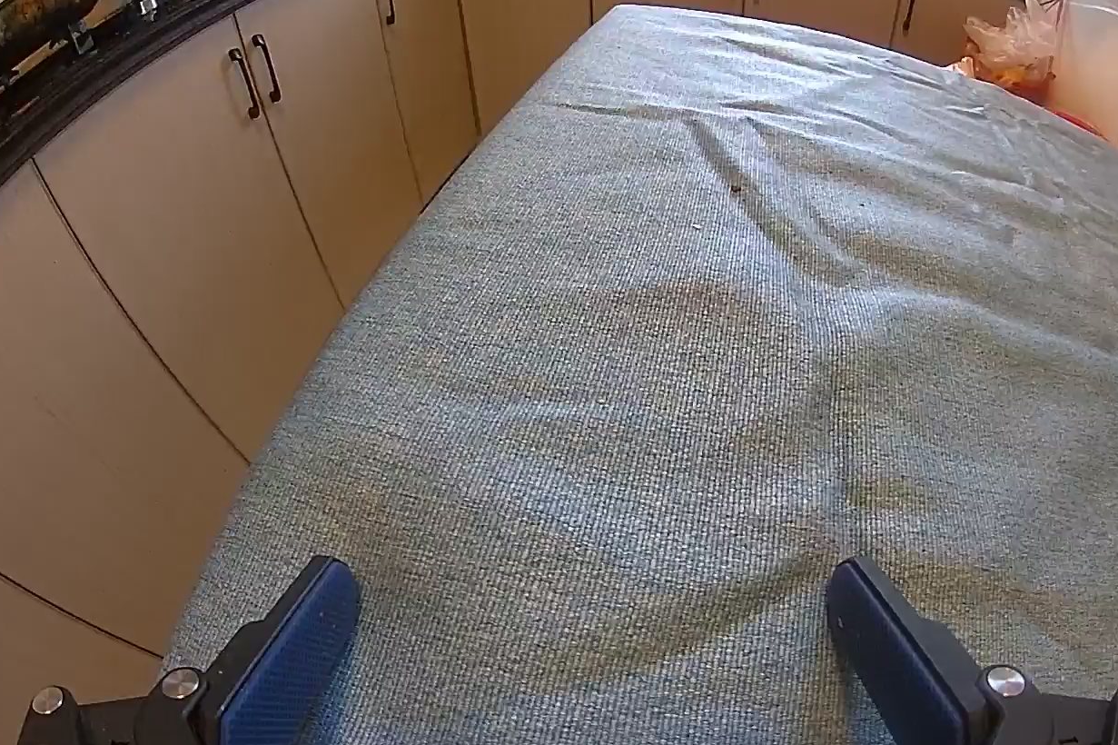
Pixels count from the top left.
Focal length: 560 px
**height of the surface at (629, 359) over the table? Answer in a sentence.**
It's 0.0 cm up.

